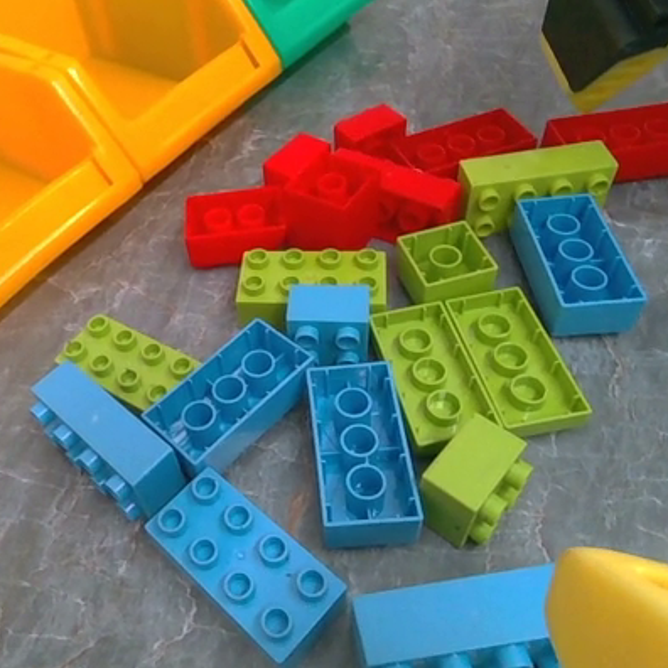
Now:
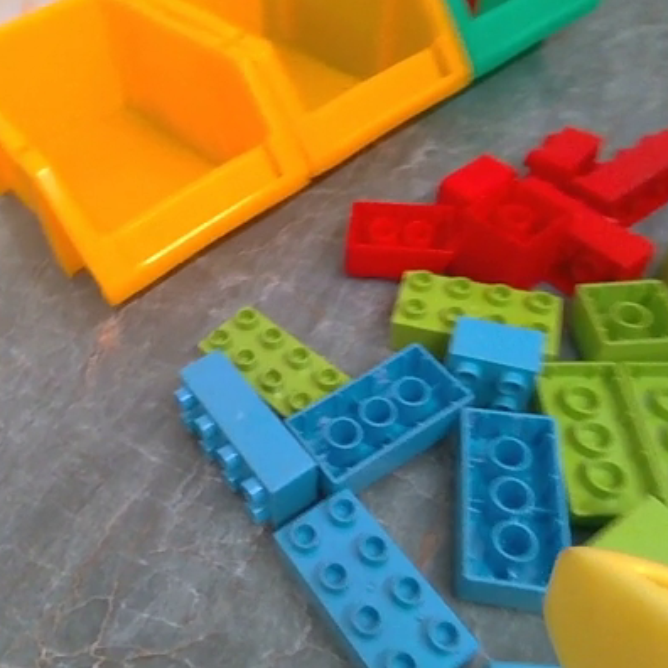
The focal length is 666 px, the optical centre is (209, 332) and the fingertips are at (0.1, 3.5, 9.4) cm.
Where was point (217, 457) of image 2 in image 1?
[82, 464]
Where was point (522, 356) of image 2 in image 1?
[352, 311]
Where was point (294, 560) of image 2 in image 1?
[166, 546]
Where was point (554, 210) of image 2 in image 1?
[364, 172]
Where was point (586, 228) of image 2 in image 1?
[397, 183]
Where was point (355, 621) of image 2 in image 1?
[228, 590]
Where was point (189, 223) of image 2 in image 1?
[26, 245]
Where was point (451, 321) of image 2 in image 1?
[287, 291]
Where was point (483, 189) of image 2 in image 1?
[301, 165]
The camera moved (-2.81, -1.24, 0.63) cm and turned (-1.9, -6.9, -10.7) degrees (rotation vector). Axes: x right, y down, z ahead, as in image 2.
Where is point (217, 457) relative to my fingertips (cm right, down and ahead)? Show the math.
In image 1: (82, 464)
Lens distortion: small
Corrected for the turn = (82, 464) rotated by (1.9, 6.9, 10.7) degrees = (144, 421)
Parallax in x = 144 - 217 = -73 px
Pixels from centre = 144 - 209 = -65 px
Depth = (focal length * move right - pixels from centre * move ahead) / parallax = (666 * (-2.81) - (-65) * 0.63) / (-73) = (-1871.46 - (-40.95)) / (-73) = -1830.51 / (-73) = 25.1 cm
Right of the camera = (x - centre x) * depth / focal length = (217 - 209) * 25.1 / 666 = 0.3 cm
Down from the camera = (y - centre y) * depth / focal length = (457 - 332) * 25.1 / 666 = 4.7 cm
Offset = (right, down, depth) - fingertips = (0.3, 4.7, 25.1) - (0.1, 3.5, 9.4) = (0.2, 1.2, 15.7) cm
Between the fingers? no
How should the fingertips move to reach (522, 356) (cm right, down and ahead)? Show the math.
In image 1: (352, 311)
Lens distortion: small
Corrected for the turn = (352, 311) rotated by (1.9, 6.9, 10.7) degrees = (442, 323)
Parallax in x = 442 - 522 = -80 px
Pixels from centre = 442 - 209 = 233 px
Depth = (focal length * move right - pixels from centre * move ahead) / parallax = (666 * (-2.81) - 233 * 0.63) / (-80) = (-1871.46 - 146.79) / (-80) = -2018.25 / (-80) = 25.2 cm
Right of the camera = (x - centre x) * depth / focal length = (522 - 209) * 25.2 / 666 = 11.8 cm
Down from the camera = (y - centre y) * depth / focal length = (356 - 332) * 25.2 / 666 = 0.9 cm
Offset = (right, down, depth) - fingertips = (11.8, 0.9, 25.2) - (0.1, 3.5, 9.4) = (11.7, -2.6, 15.8) cm
Between the fingers? no
